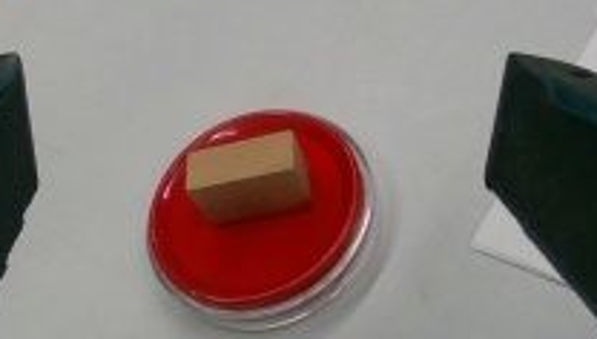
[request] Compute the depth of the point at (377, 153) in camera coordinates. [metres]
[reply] About 0.226 m from the camera.
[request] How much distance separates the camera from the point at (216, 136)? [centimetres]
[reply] It's roughly 23.2 cm from the lens.
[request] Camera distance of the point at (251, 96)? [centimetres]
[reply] Estimated at 26.0 cm.
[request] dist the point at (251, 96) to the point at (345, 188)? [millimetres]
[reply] 74 mm
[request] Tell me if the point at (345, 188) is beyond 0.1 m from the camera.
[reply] Yes
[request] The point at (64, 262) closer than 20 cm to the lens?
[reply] No
